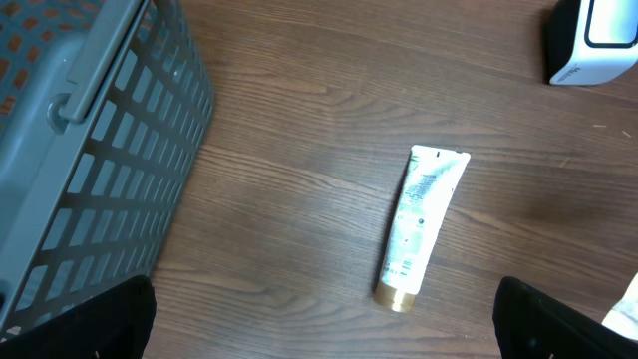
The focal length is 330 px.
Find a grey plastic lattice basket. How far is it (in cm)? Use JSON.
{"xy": [107, 88], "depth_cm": 19.0}
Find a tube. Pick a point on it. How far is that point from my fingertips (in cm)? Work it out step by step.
Where the fingertips would meet: pixel (317, 295), depth ≈ 9.5 cm
Tube: pixel (437, 165), depth ≈ 42.4 cm
Forward = object depth − fingertip depth = 42.4 − 9.5 = 32.9 cm
Right of the fingertips ≈ 15.4 cm
Down from the fingertips ≈ -5.4 cm
Straight-line distance = √(forward² + right² + down²) = √(32.9² + 15.4² + (-5.4)²) = 36.7 cm
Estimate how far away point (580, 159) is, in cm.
45.5
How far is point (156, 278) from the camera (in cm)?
42.3
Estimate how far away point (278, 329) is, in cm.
41.6
